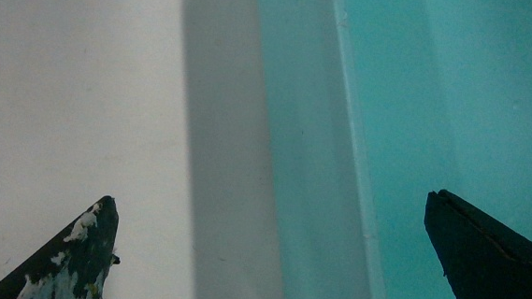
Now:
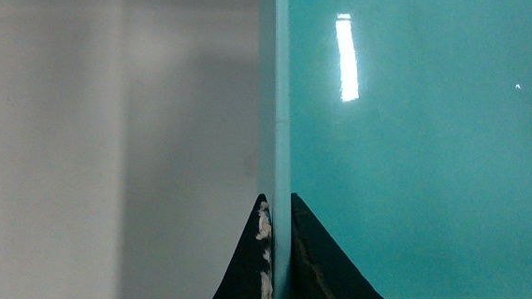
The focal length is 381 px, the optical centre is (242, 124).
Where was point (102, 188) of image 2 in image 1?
[75, 66]
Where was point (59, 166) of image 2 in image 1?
[10, 30]
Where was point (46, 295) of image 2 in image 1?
out of view
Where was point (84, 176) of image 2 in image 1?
[49, 46]
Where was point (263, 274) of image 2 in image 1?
on the gripper
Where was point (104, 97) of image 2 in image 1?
out of view
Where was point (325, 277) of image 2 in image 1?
on the gripper
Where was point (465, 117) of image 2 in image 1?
out of view
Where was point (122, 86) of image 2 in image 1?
out of view
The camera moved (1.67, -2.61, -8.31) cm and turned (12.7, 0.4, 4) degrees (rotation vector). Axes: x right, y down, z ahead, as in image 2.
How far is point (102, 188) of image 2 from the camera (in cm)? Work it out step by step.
Match in image 1: (75, 66)
Lens distortion: small
Corrected for the turn = (75, 66) rotated by (-12.7, -0.4, -4) degrees = (72, 163)
Disparity in x = 72 − 102 = -30 px
Pixels from centre = 72 − 242 = -170 px
Depth = (focal length × move right − pixels from centre × move ahead) ÷ disparity = (381 × 1.67 − (-170) × (-8.31)) ÷ (-30) = (636.27 − 1412.7) ÷ (-30) = -776.43 ÷ (-30) = 25.9 cm
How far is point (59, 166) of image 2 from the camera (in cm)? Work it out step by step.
Match in image 1: (10, 30)
Lens distortion: small
Corrected for the turn = (10, 30) rotated by (-12.7, -0.4, -4) degrees = (9, 132)
Disparity in x = 9 − 59 = -50 px
Pixels from centre = 9 − 242 = -233 px
Depth = (focal length × move right − pixels from centre × move ahead) ÷ disparity = (381 × 1.67 − (-233) × (-8.31)) ÷ (-50) = (636.27 − 1936.23) ÷ (-50) = -1299.96 ÷ (-50) = 26.0 cm
